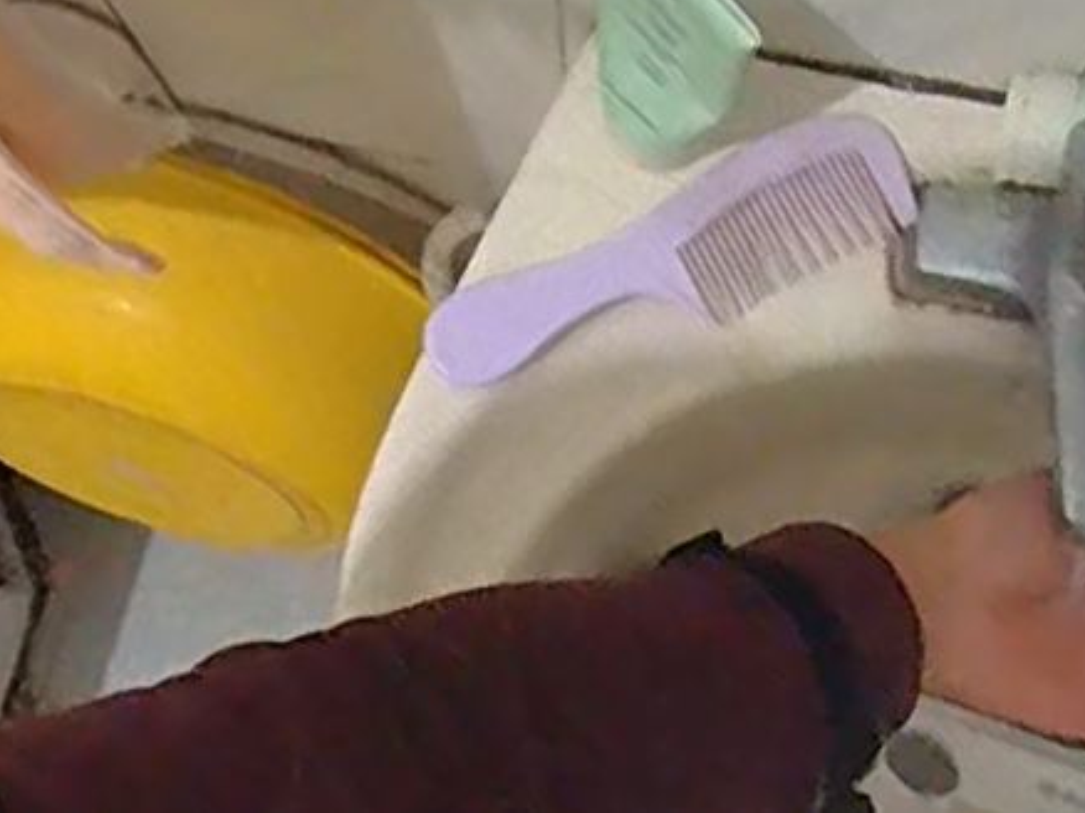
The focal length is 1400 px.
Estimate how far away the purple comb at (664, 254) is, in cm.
52.4
